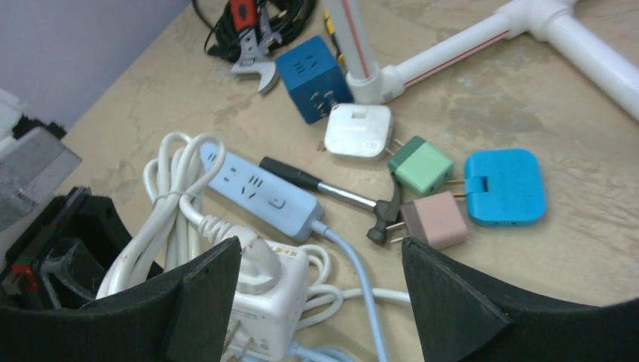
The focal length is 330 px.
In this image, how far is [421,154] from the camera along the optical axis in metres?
0.289

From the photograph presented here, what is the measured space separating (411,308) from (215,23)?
52.9 centimetres

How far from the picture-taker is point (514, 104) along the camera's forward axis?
31.0cm

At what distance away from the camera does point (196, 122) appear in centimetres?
44.7

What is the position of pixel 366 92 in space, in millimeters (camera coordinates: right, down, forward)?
(41, -93, 325)

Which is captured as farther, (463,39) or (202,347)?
(463,39)

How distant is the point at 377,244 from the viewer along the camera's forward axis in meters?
0.294

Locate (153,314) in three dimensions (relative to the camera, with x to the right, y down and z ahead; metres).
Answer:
(-0.038, 0.028, 0.071)

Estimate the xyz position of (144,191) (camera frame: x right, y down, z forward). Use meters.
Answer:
(-0.235, 0.008, 0.421)

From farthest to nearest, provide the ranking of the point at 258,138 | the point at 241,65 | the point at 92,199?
the point at 241,65 > the point at 258,138 > the point at 92,199

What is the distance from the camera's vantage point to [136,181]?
435 mm

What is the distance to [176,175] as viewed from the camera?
217mm

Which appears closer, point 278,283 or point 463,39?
point 278,283

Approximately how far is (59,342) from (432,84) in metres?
0.363

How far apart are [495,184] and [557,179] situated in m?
0.053

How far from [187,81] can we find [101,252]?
356 millimetres

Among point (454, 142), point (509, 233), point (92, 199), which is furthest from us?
point (454, 142)

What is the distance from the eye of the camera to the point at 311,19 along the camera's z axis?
1.523 feet

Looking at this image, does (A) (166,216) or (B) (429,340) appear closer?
(B) (429,340)

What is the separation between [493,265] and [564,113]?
0.509 feet

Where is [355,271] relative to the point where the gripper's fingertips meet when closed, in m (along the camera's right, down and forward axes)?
(0.028, 0.049, 0.141)

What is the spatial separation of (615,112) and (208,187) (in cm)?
40.8

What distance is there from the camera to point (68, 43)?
1.688ft

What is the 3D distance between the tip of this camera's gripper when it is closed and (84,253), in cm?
13.7

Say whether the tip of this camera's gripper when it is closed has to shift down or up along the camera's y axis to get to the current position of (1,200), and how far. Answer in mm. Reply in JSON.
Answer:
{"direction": "up", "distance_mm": 20}

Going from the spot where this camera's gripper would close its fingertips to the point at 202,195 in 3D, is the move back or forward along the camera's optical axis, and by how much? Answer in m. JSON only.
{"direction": "forward", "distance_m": 0.071}

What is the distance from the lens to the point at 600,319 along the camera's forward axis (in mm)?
44
